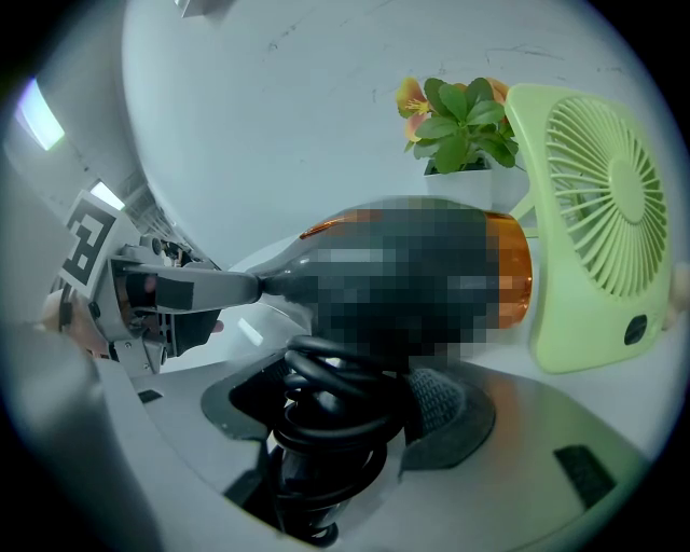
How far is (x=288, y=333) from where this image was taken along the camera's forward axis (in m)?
0.164

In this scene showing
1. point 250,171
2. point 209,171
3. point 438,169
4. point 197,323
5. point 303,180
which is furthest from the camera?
point 209,171

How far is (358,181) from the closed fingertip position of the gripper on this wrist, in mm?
231

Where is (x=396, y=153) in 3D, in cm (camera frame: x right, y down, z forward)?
(6.4, -15.2, 17.2)

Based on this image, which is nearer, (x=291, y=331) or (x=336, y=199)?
(x=291, y=331)

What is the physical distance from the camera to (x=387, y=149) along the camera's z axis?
173 mm

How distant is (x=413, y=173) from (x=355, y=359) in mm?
218

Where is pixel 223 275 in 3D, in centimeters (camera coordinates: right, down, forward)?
(-8.2, 0.1, 9.5)

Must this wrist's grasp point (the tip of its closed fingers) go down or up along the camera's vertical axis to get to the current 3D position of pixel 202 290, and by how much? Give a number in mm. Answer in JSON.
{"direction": "up", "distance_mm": 42}

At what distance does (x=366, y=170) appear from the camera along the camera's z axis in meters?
0.209

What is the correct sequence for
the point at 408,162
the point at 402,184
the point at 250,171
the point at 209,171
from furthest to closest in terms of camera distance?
the point at 209,171, the point at 250,171, the point at 402,184, the point at 408,162

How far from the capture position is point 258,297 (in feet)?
0.383

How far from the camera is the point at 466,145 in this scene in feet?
0.267

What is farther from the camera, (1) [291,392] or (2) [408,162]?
(2) [408,162]

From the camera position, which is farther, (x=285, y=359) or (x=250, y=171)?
(x=250, y=171)

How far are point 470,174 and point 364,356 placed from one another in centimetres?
15.4

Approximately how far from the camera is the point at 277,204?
36.1cm

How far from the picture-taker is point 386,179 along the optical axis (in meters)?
0.206

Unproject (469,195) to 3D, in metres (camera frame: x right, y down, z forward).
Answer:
(0.111, -0.070, 0.116)

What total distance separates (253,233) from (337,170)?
458 millimetres

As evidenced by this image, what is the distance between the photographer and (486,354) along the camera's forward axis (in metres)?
0.076

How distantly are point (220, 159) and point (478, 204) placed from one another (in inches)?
21.97

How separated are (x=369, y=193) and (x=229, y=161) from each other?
0.380 meters

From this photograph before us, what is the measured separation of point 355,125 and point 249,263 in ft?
1.240

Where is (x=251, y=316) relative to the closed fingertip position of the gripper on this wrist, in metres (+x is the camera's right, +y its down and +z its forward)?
(-0.133, 0.010, 0.114)

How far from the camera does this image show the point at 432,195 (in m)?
0.142

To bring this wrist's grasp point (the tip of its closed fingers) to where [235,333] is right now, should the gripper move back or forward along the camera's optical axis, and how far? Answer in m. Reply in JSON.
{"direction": "forward", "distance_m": 0.105}
